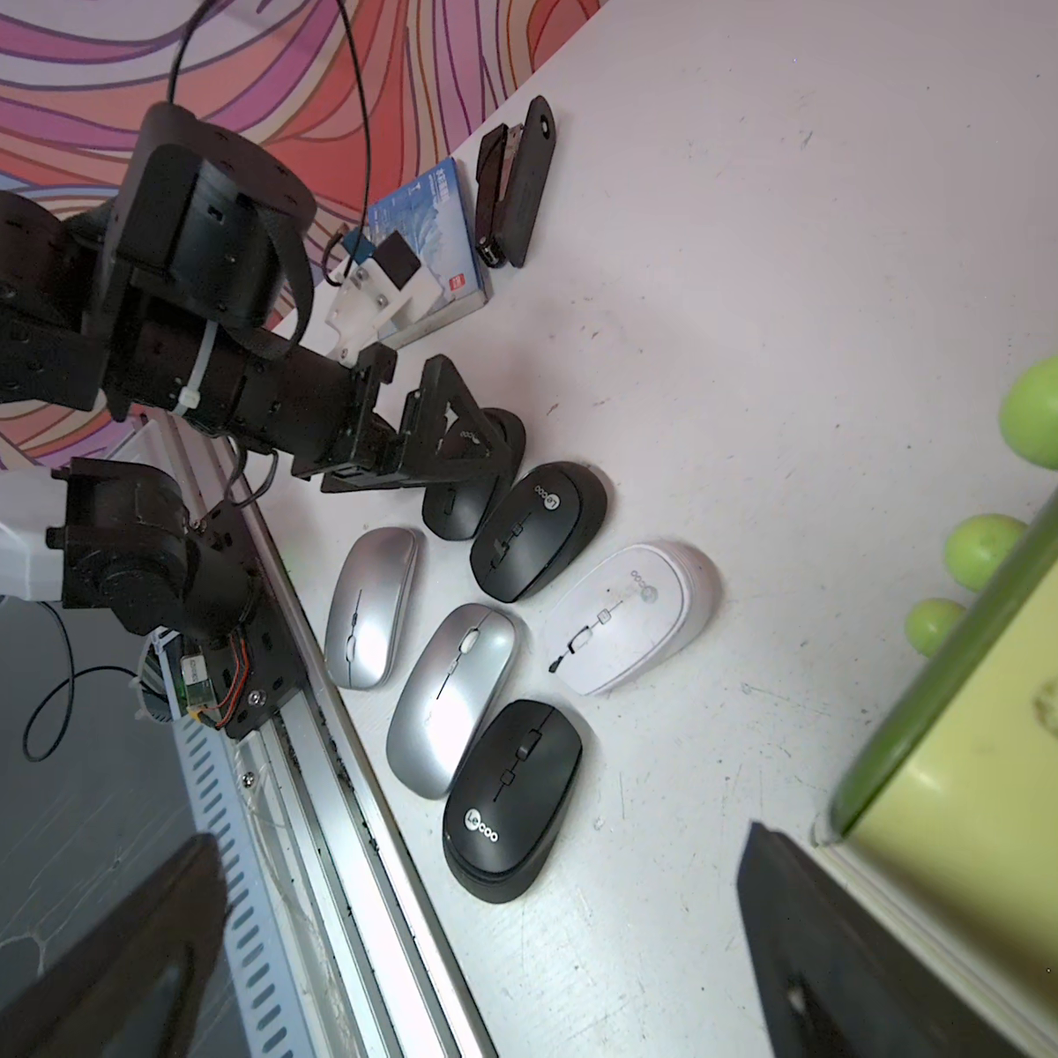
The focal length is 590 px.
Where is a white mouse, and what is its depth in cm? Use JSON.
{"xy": [640, 604], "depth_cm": 32.3}
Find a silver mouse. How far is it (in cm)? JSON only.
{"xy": [458, 674], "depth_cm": 36.4}
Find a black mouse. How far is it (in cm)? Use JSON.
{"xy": [505, 806], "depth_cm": 31.2}
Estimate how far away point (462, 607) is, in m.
0.390
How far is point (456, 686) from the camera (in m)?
0.362
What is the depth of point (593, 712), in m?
0.338
